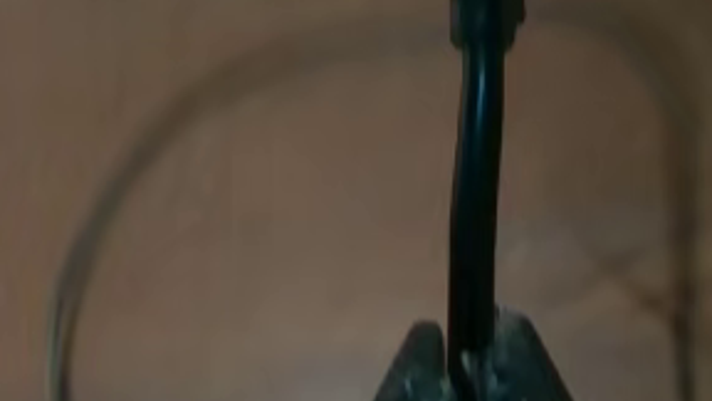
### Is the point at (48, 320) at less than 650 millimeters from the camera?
Yes

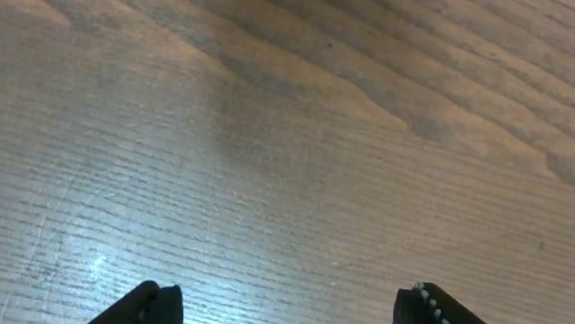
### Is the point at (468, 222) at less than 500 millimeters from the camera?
Yes

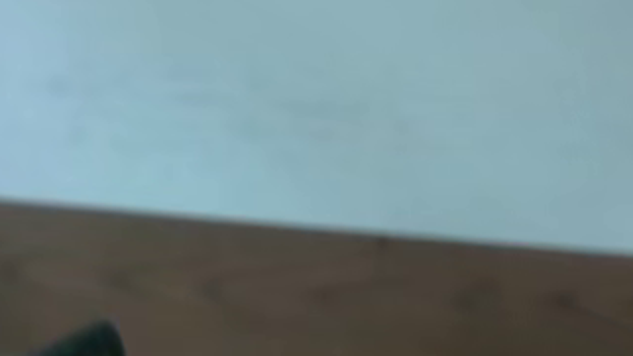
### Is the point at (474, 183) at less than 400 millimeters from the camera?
No

